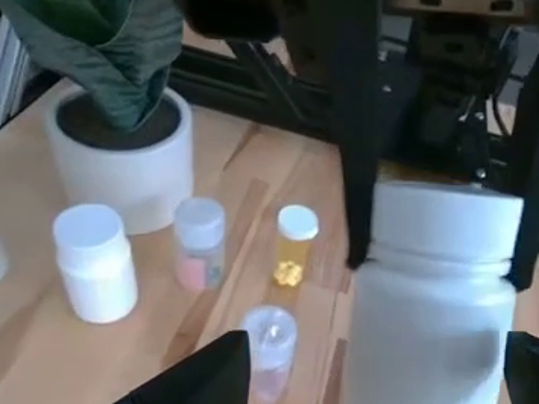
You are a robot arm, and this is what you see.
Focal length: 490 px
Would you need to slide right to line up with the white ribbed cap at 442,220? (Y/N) Y
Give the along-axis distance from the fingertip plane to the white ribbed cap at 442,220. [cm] Around 1.0 centimetres
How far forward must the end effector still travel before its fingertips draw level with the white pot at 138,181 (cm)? Around 23.1 centimetres
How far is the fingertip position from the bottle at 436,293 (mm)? Around 16 millimetres
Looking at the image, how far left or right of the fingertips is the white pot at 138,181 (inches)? Left 5.7 inches
